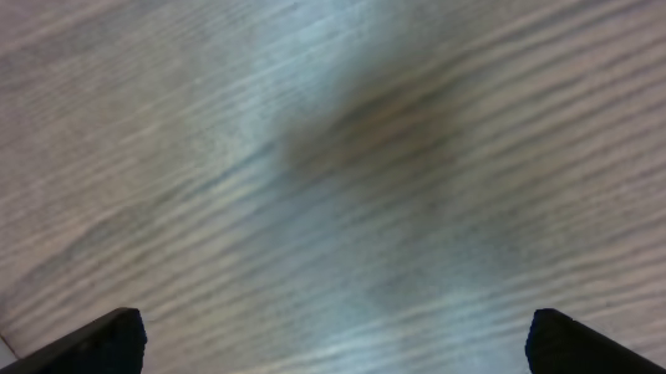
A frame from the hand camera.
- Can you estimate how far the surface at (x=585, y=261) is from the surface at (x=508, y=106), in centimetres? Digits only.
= 10
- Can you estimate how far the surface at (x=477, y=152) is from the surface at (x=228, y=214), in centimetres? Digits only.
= 13
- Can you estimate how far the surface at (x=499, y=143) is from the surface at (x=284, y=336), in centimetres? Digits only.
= 16
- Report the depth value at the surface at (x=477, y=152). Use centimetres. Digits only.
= 20
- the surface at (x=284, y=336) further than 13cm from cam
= Yes.
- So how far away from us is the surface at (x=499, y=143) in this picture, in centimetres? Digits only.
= 20
